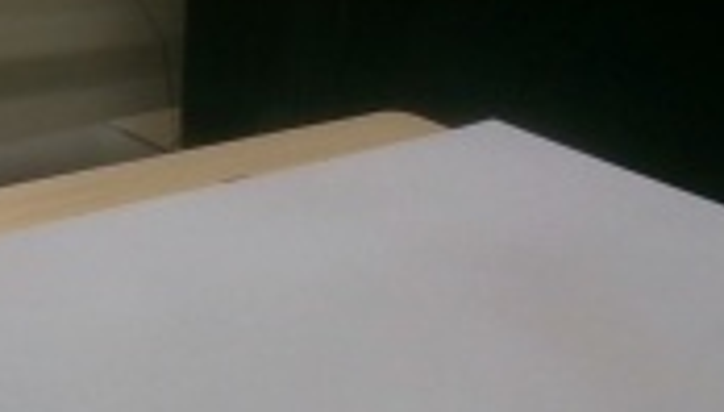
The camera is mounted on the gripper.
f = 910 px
[request] Estimate depth: the point at (389, 52). [millimeters] Just the number.
[reply] 1404
[request] How far off is the point at (351, 10) from the point at (426, 343) (millimeters)? Just the number.
[reply] 1076
[request] What distance separates the point at (555, 172) from the camera (millimeters)? Just the number.
[reply] 697
[request] Which is closer to where the photo was taken from, the point at (6, 143) or the point at (426, 343)?
[reply] point at (426, 343)
[request] In three-dimensional space, how far apart are the point at (389, 52) and the point at (555, 172) (millimeters)? Just the number.
[reply] 743
